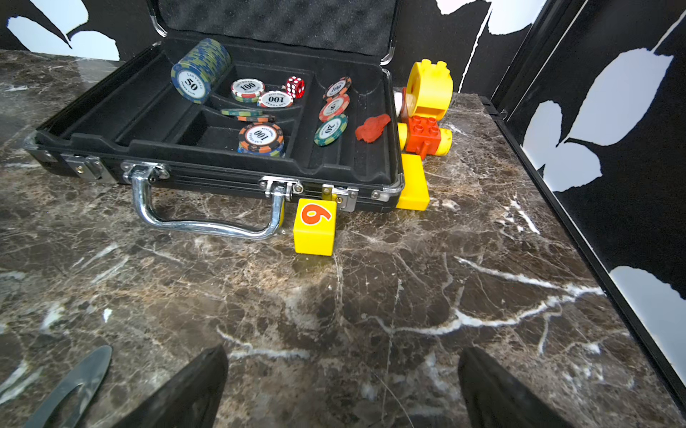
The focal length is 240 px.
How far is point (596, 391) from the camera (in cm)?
14.9
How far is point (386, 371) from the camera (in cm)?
14.5
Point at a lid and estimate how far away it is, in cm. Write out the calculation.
Pixel: (348, 25)
Endpoints: (158, 32), (394, 32)
Size in the image = 394 - 158 = 236 px
Actual size ~ 27.9 cm
Distance from the camera = focal length * actual size / size in the image = 240 * 27.9 / 236 = 28.4 cm
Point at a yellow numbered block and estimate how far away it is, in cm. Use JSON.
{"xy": [413, 199], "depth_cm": 20.1}
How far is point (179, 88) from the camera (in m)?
0.245
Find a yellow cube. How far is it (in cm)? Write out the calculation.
Pixel: (315, 217)
Endpoints: (294, 225), (334, 228)
Size in the image = sqrt((334 - 294)**2 + (228 - 225)**2) = 40 px
Actual size ~ 2.7 cm
Distance from the camera = focal length * actual size / size in the image = 240 * 2.7 / 40 = 16.2 cm
